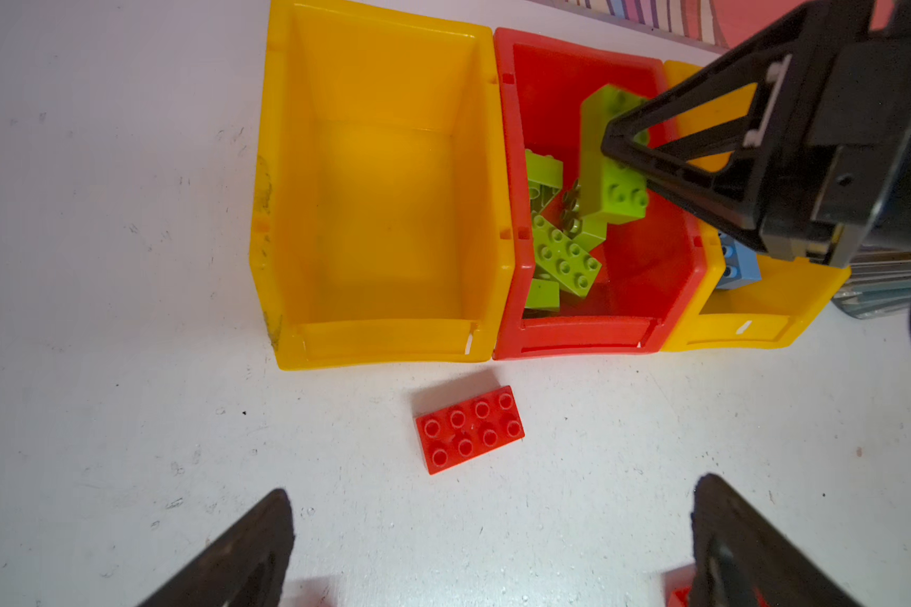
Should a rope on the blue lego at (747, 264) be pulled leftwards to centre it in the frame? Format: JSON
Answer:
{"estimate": "yes"}
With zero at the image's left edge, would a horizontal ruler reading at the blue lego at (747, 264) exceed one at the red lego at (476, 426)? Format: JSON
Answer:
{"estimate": "yes"}
